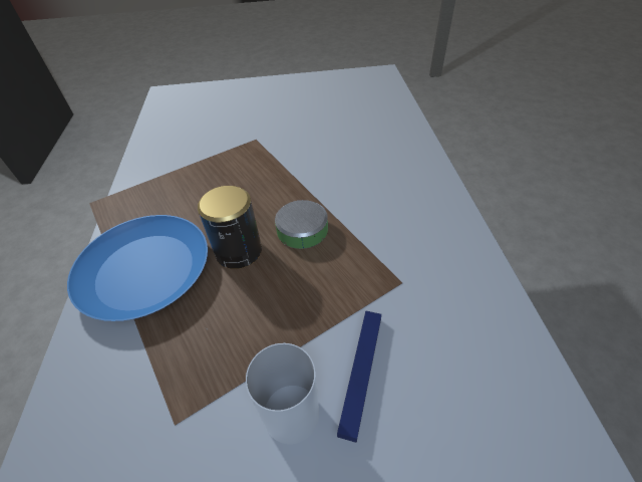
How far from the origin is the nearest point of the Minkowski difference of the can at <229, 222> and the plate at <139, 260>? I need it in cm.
0.6
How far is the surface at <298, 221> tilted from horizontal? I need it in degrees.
0
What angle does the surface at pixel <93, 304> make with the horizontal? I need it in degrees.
34
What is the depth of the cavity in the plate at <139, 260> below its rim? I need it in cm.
2.0
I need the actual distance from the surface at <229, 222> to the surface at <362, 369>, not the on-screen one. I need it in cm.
25.5
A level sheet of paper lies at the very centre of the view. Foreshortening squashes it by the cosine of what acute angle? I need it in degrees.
42
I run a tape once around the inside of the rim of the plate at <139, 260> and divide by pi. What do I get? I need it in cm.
19.7
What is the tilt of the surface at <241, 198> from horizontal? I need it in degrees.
2
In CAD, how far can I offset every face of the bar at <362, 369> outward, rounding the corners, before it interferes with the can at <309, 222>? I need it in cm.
14.6
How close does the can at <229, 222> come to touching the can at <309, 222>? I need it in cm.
3.0
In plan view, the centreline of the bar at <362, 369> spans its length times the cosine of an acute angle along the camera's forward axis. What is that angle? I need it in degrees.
18
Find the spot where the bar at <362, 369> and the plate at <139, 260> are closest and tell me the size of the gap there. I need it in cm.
24.1
